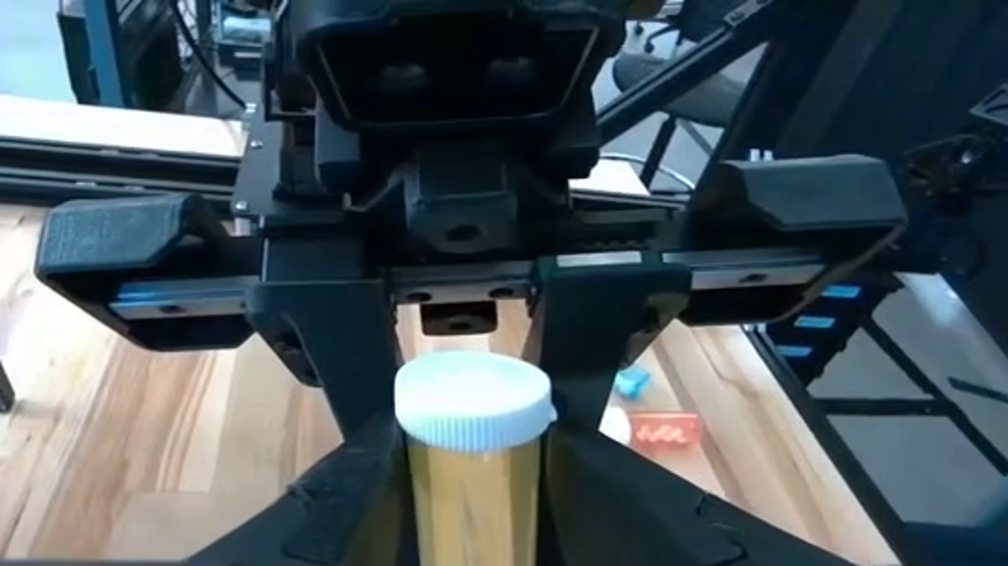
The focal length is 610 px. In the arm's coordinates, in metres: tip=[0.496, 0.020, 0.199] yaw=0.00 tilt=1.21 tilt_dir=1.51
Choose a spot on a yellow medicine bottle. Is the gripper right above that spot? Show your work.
Yellow medicine bottle: at (474, 410)
Going straight down, the gripper lands at: (486, 445)
Gap right in the picture ≈ -0.005 m
Gap up in the picture ≈ -0.006 m (as if seen from straight overhead; perspective puts the point's pixel above the landing spot)
Picture right, in the arm's axes = (cos(yaw), sin(yaw)) = (cos(0.00), sin(0.00)) = (1.000, 0.000)
Picture up, in the arm's axes = (-sin(yaw), cos(yaw)) = (0.000, 1.000)
Move = gap right · picture right + gap up · picture up = -0.005 · (1.000, 0.000) + (-0.006) · (0.000, 1.000) = (-0.005, -0.006) m
Goal = tip + move = (0.496, 0.020) + (-0.005, -0.006) = (0.491, 0.014) m
Distance to move = √((-0.005)² + (-0.006)²) = 0.008 m
Lined up (within 0.02 m)? 0.008 < 0.02, so yes
